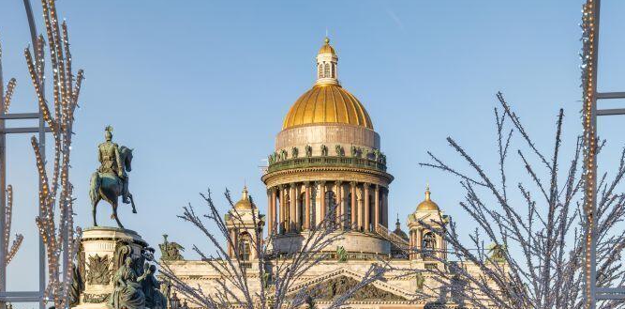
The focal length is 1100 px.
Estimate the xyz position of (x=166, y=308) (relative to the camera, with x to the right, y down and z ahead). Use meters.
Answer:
(-5.35, 5.63, 40.31)

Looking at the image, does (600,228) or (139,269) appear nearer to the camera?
(600,228)

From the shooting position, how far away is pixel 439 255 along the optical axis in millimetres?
21273

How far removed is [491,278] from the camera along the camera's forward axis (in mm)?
17527

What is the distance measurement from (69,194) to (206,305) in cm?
1986

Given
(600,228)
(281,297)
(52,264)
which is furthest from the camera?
(281,297)

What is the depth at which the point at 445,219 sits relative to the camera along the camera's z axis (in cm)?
2039

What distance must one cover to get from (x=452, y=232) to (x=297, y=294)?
49.6 ft

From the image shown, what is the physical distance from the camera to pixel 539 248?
16.9 m

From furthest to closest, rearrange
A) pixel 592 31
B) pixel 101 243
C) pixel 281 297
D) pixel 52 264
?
pixel 101 243 → pixel 281 297 → pixel 52 264 → pixel 592 31

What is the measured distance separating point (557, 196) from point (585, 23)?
7.20m

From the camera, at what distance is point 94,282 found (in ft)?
115

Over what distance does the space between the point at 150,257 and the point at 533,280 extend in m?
20.4

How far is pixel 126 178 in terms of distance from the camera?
116 feet

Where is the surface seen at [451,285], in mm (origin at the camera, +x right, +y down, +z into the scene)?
(2488, 2354, 19827)

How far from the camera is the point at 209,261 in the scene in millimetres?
33020

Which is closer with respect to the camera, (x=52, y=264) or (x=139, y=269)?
(x=52, y=264)

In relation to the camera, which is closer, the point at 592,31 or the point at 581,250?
the point at 592,31

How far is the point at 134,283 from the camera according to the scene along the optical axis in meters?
34.8

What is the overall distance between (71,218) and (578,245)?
8306 mm

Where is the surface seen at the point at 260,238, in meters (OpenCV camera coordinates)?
(-1.50, 2.38, 31.39)

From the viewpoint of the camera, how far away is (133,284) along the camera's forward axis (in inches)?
1364

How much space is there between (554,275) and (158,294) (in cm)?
2225
